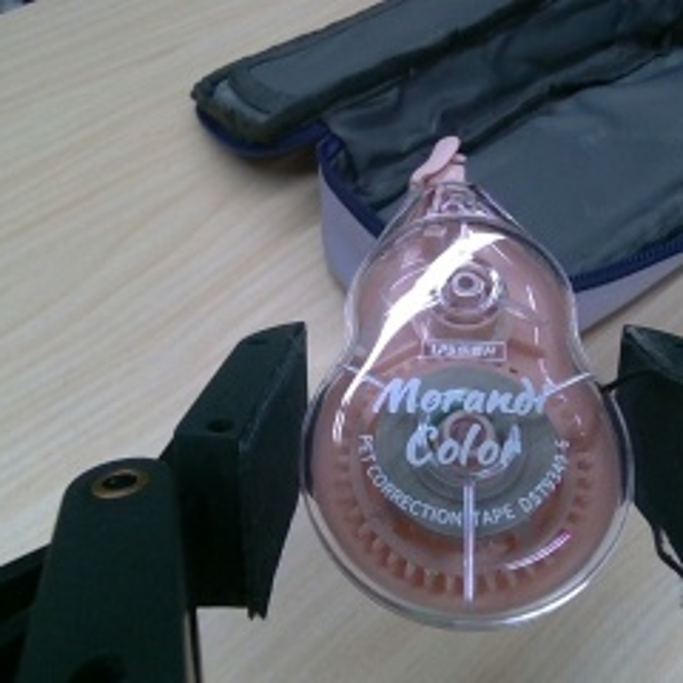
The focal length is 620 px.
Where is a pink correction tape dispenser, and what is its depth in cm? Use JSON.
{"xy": [465, 428], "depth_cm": 7.9}
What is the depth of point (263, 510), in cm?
7.6
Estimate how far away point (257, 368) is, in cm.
8.6
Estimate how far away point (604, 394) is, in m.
0.086
